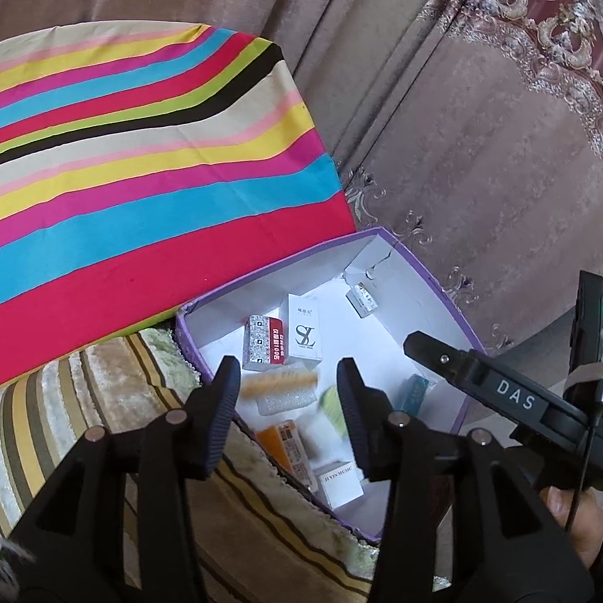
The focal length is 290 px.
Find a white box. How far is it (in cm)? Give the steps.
Position in the image: (299, 312)
Edges: (296, 295), (305, 366)
Size in the image = sqrt((305 - 296)**2 + (366 - 295)**2) = 72 px
Actual size ~ 8.7 cm
Distance = focal length * actual size / size in the image = 290 * 8.7 / 72 = 35.0 cm
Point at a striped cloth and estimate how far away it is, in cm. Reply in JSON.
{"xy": [105, 172], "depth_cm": 25.3}
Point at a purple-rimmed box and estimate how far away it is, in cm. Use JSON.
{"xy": [413, 302], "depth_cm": 38.9}
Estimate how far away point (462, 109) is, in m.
0.634
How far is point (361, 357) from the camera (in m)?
0.382
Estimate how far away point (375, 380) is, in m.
0.369
